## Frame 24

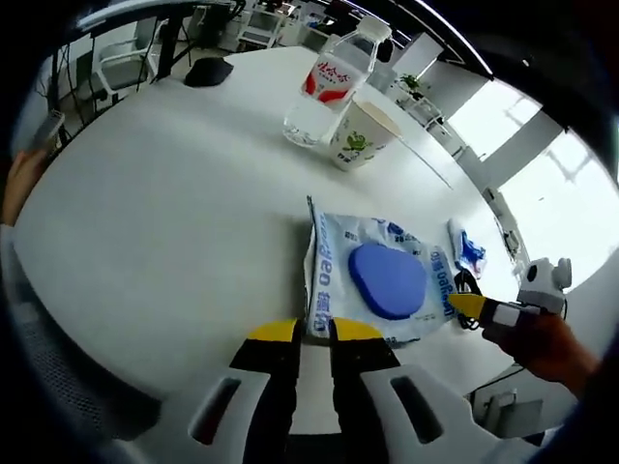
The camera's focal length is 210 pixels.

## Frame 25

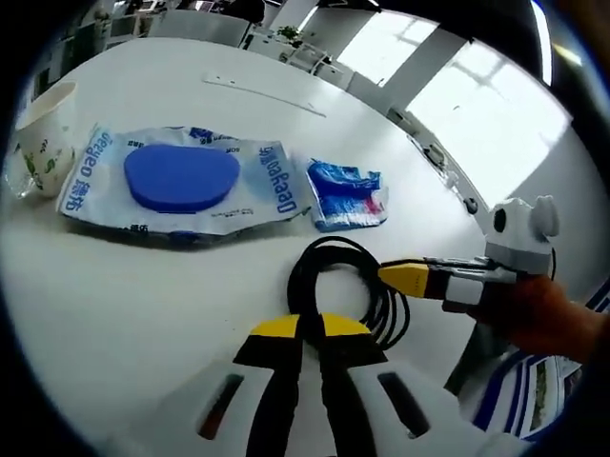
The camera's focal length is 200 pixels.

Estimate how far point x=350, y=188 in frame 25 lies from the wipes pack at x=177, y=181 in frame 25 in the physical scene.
Approx. 18.2cm.
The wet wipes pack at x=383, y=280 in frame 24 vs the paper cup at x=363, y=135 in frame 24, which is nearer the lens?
The wet wipes pack.
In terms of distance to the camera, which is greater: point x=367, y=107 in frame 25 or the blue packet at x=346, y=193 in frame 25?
Point x=367, y=107 in frame 25.
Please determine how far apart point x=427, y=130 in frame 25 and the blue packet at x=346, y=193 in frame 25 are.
Approx. 259.6cm.
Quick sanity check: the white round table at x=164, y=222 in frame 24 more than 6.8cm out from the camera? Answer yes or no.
Yes.
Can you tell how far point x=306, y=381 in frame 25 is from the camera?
Approx. 10.8cm.
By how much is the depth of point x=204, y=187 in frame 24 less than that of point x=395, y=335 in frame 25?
2.5cm.
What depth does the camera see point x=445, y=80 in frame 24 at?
Approx. 356.5cm.
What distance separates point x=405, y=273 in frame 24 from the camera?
Approx. 18.7cm.
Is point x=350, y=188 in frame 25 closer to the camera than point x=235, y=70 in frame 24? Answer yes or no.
Yes.
